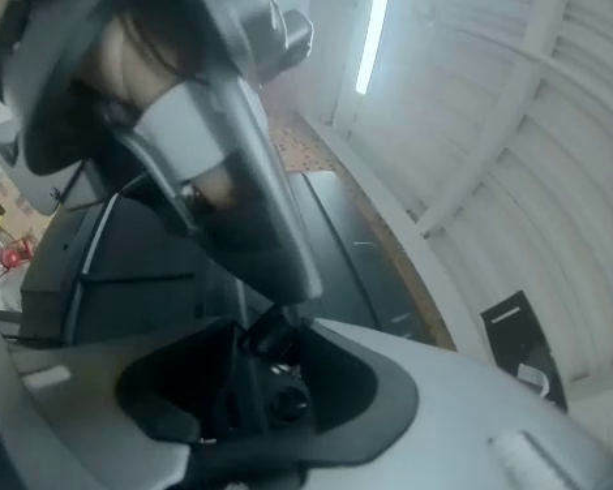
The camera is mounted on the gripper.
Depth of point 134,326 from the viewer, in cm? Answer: 18.3
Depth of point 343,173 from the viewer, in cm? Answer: 170.5
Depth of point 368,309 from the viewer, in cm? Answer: 30.1
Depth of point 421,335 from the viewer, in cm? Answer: 30.9
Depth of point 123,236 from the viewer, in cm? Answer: 24.6
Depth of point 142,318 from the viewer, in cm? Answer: 19.3
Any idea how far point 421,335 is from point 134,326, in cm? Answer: 42.7
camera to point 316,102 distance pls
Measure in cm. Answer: 248.0
